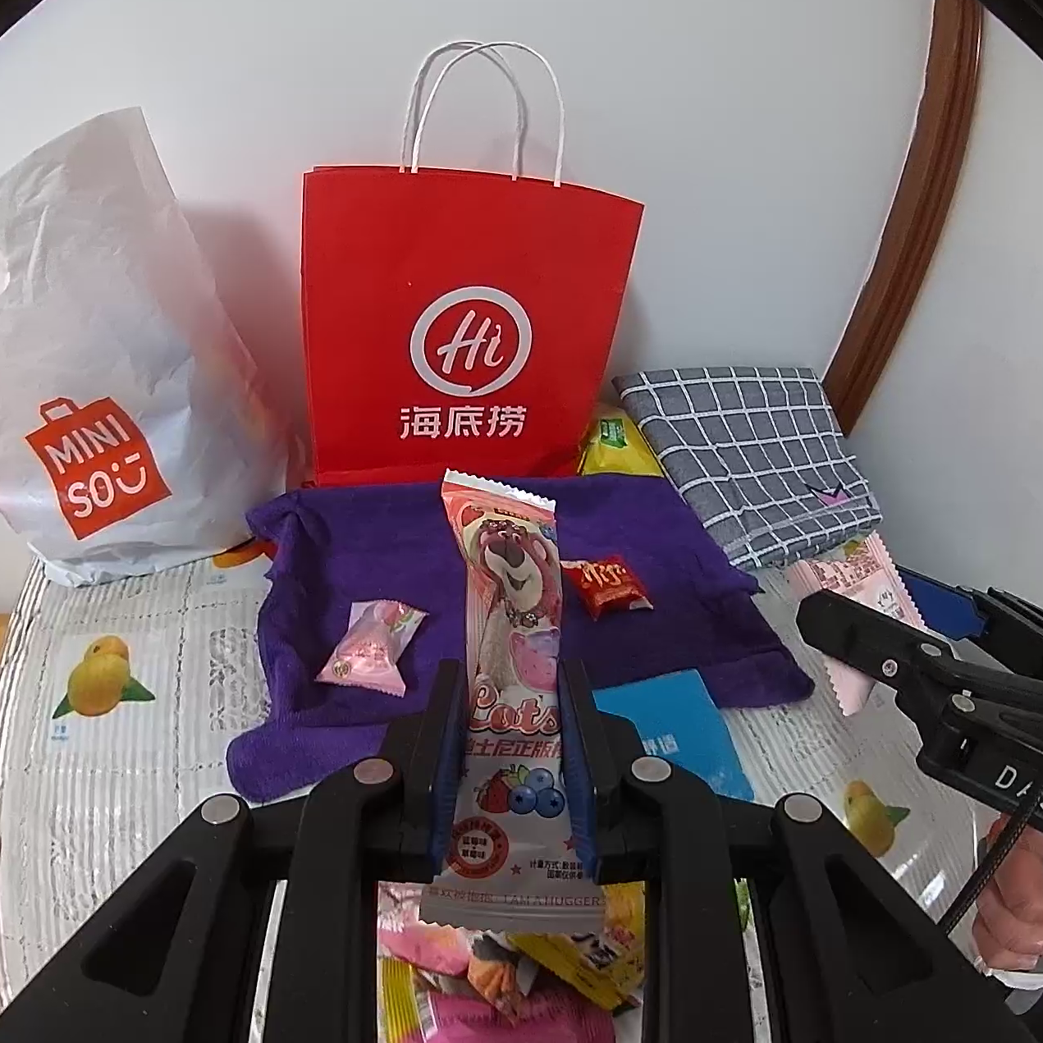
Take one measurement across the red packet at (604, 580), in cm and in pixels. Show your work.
True size ≈ 3.9 cm
Edge pixels: (601, 559), (611, 612)
Apparent size = sqrt((611 - 601)^2 + (612 - 559)^2) = 54 px
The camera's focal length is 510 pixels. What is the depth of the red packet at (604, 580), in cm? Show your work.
Depth = focal length * true size / apparent size = 510 * 3.9 / 54 = 36.8 cm
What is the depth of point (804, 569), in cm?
14.3
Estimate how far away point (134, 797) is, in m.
0.205
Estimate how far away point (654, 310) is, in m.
0.462
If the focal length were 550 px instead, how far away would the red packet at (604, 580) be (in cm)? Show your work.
Depth = focal length * true size / apparent size = 550 * 3.9 / 54 = 39.7 cm
